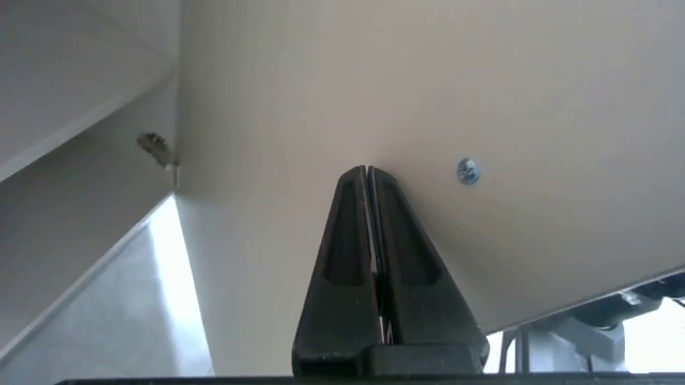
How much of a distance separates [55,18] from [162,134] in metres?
0.187

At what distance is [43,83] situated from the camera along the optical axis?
35.9cm

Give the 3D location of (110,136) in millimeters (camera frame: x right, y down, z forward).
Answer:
(-405, -106, 607)

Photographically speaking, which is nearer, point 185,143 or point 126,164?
point 185,143

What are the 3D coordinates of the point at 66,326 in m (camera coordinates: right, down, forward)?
(-0.462, 0.219, 0.580)

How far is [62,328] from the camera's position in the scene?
577mm

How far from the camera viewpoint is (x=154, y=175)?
0.646m

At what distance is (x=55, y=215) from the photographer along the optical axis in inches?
21.42

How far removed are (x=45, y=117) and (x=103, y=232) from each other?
278 millimetres

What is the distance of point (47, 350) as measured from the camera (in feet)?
1.818

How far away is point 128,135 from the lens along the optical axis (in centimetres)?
58.4

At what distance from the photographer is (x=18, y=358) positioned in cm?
53.6

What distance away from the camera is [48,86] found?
1.182 ft

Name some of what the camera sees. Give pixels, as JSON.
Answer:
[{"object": "open cupboard door", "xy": [514, 96]}, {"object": "small screw", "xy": [467, 170]}]

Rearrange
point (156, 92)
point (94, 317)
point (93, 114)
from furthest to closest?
point (94, 317) > point (156, 92) > point (93, 114)

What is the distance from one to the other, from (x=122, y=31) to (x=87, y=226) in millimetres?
314

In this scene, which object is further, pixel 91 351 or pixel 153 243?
pixel 153 243

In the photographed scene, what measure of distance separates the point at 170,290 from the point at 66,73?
43.9 centimetres
